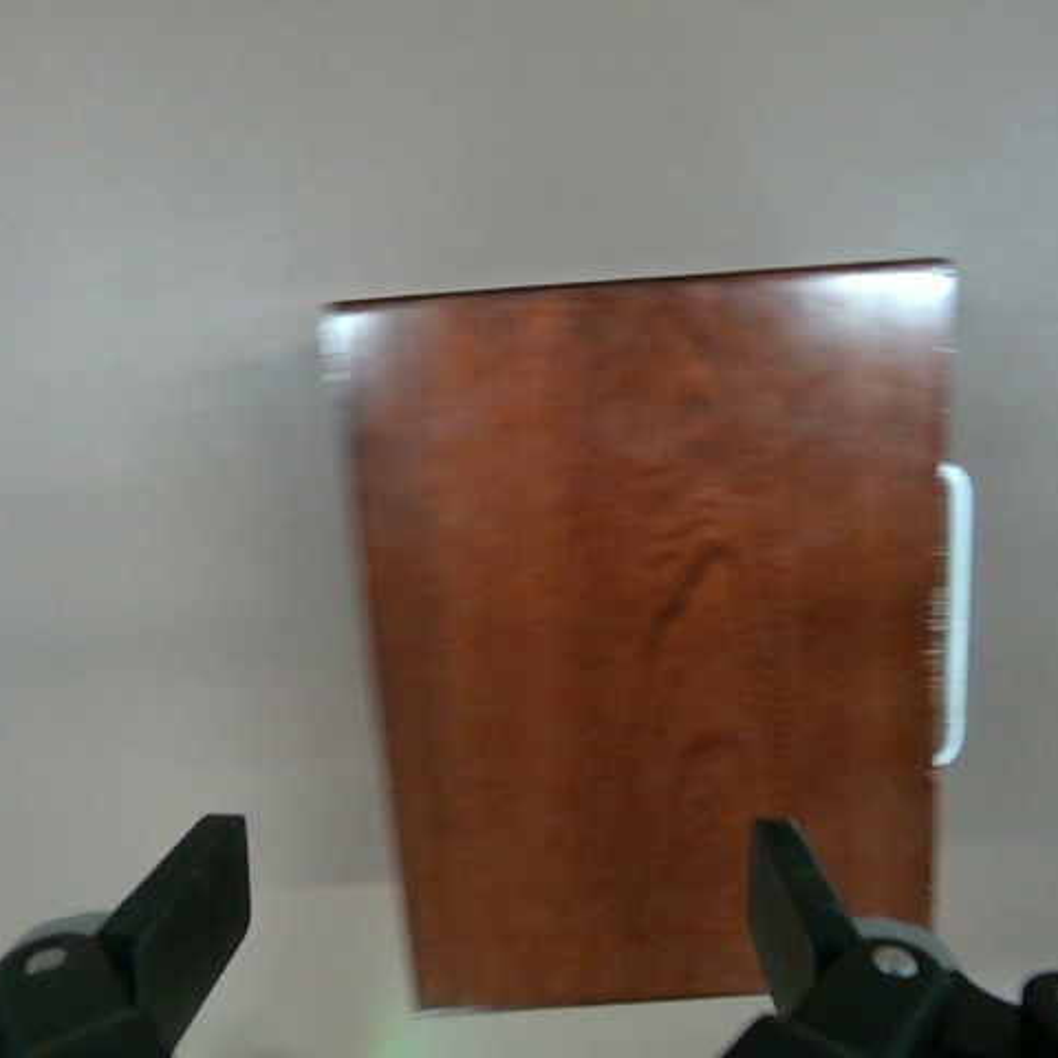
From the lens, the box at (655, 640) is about 38.2 cm away.
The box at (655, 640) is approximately 25.1 cm in width.
